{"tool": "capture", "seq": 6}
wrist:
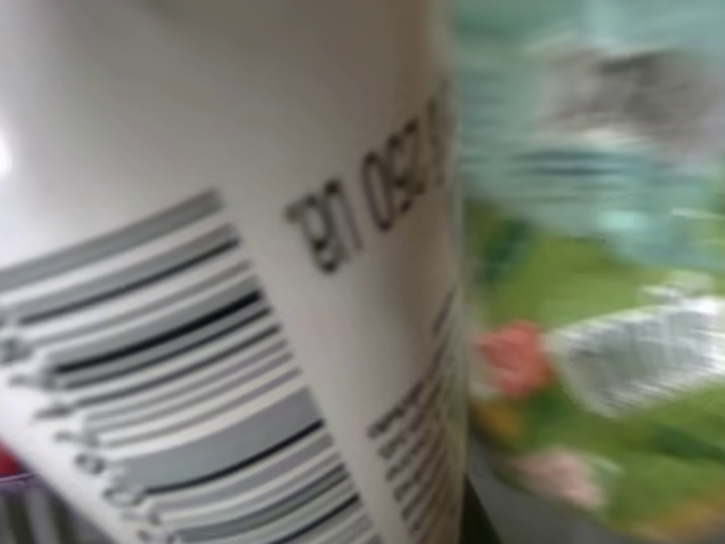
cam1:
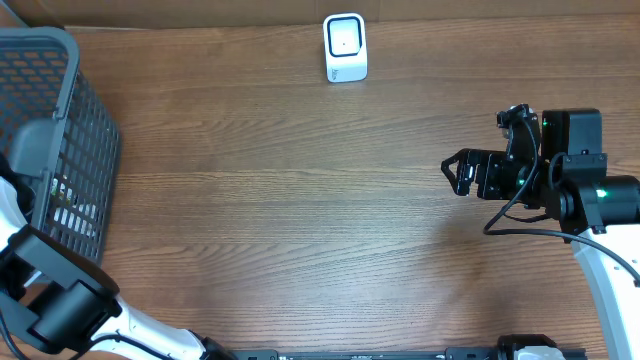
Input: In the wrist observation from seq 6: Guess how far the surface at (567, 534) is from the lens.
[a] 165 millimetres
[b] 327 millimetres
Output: a
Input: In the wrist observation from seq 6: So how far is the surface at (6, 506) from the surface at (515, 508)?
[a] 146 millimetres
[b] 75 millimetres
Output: a
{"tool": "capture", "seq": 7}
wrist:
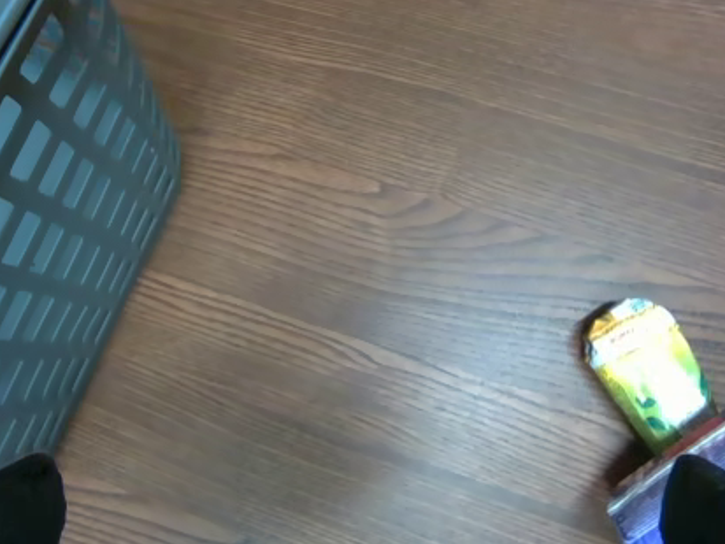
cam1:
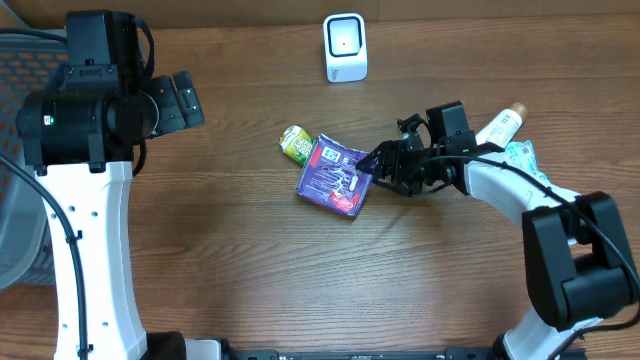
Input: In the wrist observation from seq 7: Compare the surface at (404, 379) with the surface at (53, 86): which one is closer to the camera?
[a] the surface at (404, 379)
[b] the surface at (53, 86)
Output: b
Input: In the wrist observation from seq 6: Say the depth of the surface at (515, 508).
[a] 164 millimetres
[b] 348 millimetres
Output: a
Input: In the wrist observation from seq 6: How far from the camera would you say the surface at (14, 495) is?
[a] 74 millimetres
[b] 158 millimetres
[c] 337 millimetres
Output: b
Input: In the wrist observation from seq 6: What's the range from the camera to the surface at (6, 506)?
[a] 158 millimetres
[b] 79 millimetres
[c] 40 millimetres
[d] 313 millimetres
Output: a
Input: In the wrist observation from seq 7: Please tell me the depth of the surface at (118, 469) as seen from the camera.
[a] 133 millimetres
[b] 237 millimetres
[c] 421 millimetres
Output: c
